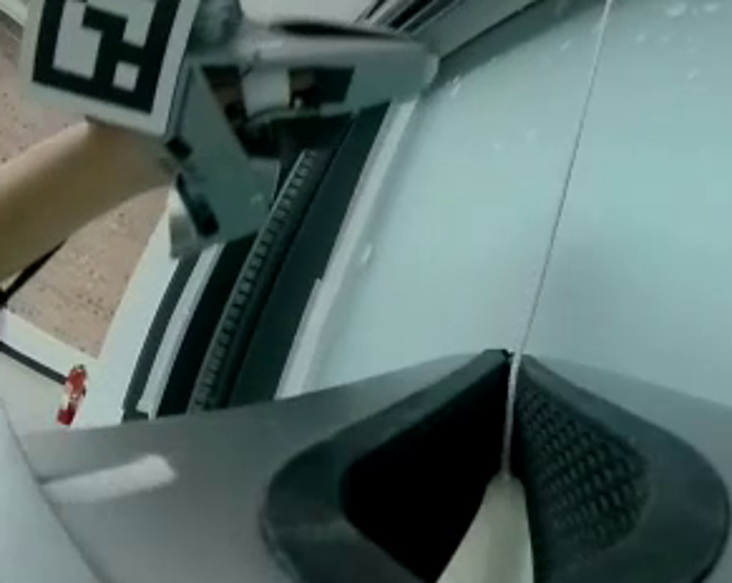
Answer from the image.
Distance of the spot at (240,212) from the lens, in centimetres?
Roughly 21.7 cm from the viewpoint.
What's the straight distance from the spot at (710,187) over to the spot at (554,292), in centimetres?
About 10.4 cm, straight-line.
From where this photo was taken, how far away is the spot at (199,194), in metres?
That's 0.201 m.
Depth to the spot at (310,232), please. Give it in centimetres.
49.9 cm from the camera.
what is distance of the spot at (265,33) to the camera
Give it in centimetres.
It's roughly 15.7 cm from the lens.
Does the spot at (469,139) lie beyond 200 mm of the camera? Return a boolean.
True
